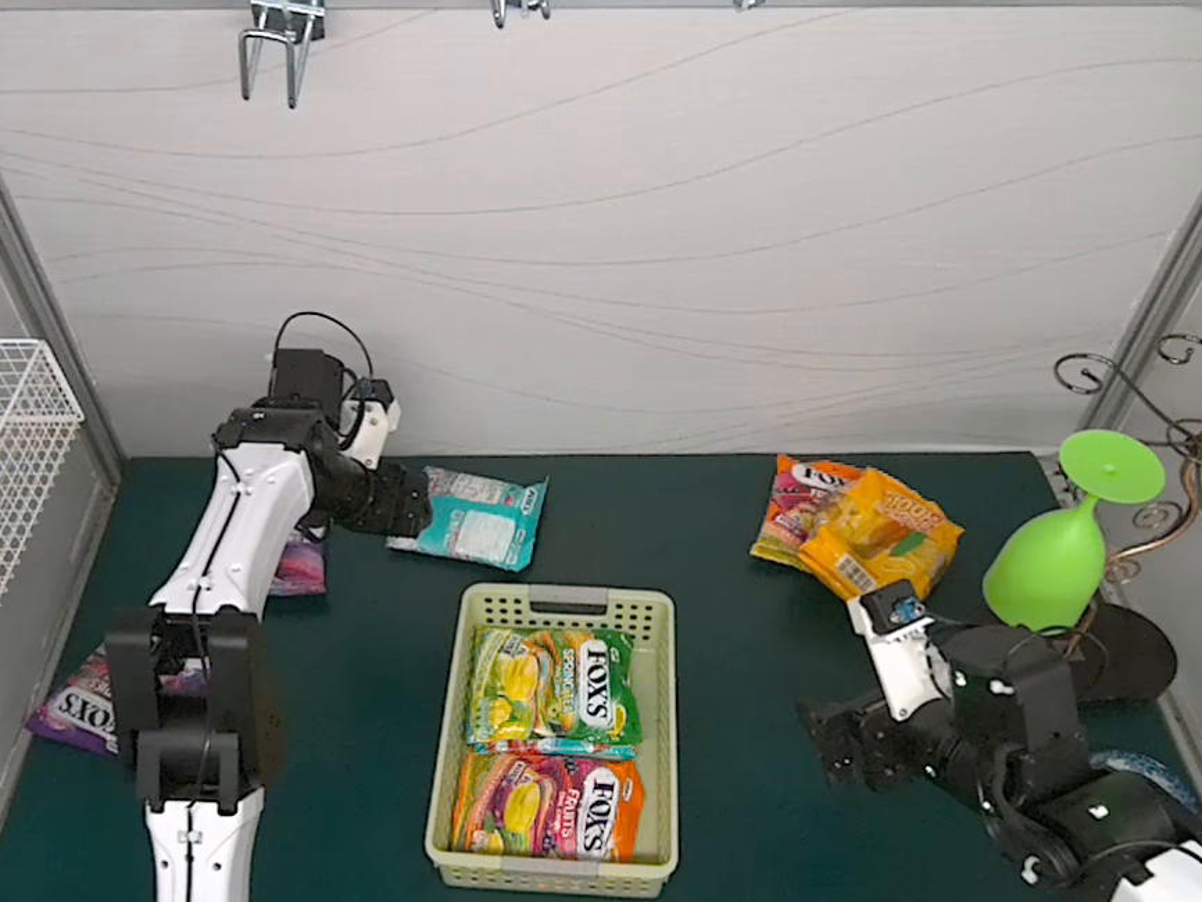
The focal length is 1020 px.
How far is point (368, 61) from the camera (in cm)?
89.1
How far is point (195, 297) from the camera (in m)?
1.08
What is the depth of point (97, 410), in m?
1.19
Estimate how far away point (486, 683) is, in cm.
99.2
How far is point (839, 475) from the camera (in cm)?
121.0
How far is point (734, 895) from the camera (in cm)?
90.8
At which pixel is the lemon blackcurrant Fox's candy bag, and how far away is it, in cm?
(572, 806), 92.5 cm
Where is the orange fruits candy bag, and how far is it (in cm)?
(802, 491), 119.6 cm
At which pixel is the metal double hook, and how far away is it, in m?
(288, 7), 0.805 m
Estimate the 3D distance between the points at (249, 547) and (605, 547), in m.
0.54
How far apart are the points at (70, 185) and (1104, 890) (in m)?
1.04
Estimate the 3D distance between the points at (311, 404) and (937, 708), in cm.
54.6
